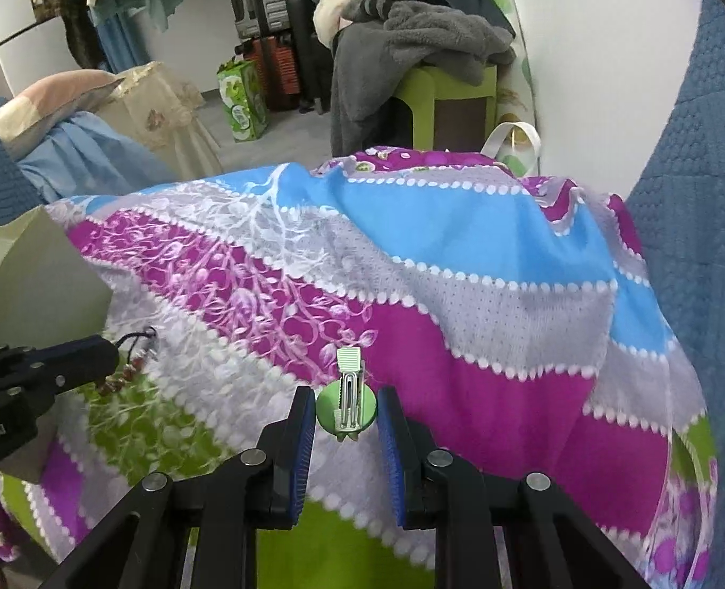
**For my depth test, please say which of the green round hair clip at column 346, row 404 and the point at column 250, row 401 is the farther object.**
The point at column 250, row 401.

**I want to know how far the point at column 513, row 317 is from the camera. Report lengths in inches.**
7.3 in.

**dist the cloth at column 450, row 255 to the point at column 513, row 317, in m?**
0.058 m.

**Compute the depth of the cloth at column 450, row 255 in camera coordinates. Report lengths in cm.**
21.0 cm.

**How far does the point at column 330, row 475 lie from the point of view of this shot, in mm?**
142 mm.

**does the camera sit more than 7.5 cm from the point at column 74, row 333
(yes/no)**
Yes.

